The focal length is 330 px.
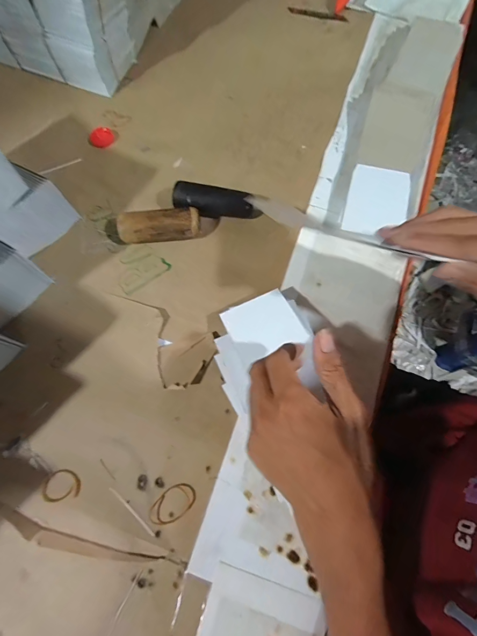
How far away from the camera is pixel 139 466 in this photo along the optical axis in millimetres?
346

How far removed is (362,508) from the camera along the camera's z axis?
0.22m

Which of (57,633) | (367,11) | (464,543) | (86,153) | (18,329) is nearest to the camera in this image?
(464,543)

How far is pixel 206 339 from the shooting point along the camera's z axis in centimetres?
38.8

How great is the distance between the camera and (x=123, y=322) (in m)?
0.39

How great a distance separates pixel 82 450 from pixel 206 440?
13.3 cm

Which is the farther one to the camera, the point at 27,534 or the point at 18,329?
the point at 18,329

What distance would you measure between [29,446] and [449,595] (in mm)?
399

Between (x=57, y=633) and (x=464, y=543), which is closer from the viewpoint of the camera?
(x=464, y=543)

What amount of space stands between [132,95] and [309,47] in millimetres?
306

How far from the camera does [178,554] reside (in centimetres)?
32.0

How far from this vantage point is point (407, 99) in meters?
0.46

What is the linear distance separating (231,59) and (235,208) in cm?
30.8

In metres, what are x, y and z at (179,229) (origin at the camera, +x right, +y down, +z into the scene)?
(-0.073, -0.110, 0.407)

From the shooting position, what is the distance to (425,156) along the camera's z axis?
1.503 feet

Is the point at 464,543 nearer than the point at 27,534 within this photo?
Yes

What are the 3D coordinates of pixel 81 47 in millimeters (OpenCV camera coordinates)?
(-220, -379, 457)

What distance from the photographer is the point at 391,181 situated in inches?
17.19

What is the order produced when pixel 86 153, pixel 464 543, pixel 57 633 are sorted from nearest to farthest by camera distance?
pixel 464 543
pixel 57 633
pixel 86 153

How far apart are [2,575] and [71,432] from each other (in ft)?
0.45

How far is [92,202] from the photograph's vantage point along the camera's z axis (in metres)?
0.45

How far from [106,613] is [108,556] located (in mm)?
46

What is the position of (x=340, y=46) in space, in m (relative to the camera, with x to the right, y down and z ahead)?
(0.169, -0.450, 0.541)
